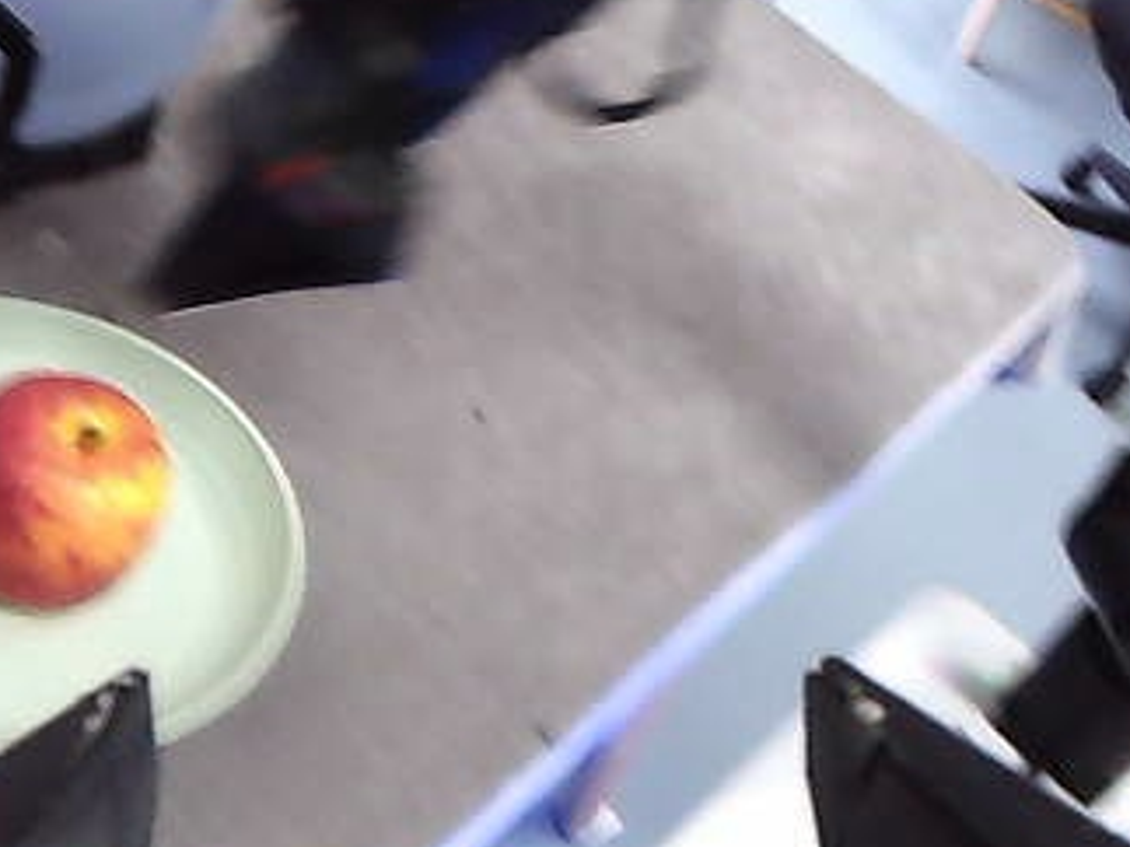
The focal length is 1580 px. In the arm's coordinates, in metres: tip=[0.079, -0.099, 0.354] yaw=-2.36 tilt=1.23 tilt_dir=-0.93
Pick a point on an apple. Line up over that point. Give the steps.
Apple: at (64, 488)
Spot straight below the gripper: below the image
Gap right in the image ≈ -0.038 m
Gap up in the image ≈ 0.286 m
Image right, in the arm's axes = (cos(yaw), sin(yaw)) = (cos(-2.36), sin(-2.36)) = (-0.710, -0.704)
Image up, in the arm's axes = (-sin(yaw), cos(yaw)) = (0.704, -0.710)
Move = gap right × image right + gap up × image up = -0.038 × (-0.710, -0.704) + 0.286 × (0.704, -0.710) = (0.228, -0.176) m
Target = tip + move = (0.079, -0.099) + (0.228, -0.176) = (0.307, -0.275) m
Distance to move = √(0.228² + (-0.176)²) = 0.288 m
Lined up before moving (within 0.02 m)? 0.288 ≥ 0.02, so no
